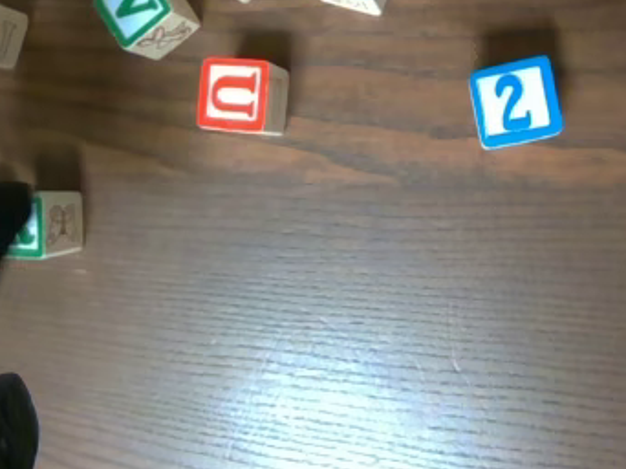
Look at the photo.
Query: How far ahead of the fingertips, along the approach axis, is the red-lettered wooden block near 244,83?
Result: Around 0.172 m.
Query: Please check if the fingers are aligned to the red-lettered wooden block near 244,83 within 0.05 m.
Result: Yep.
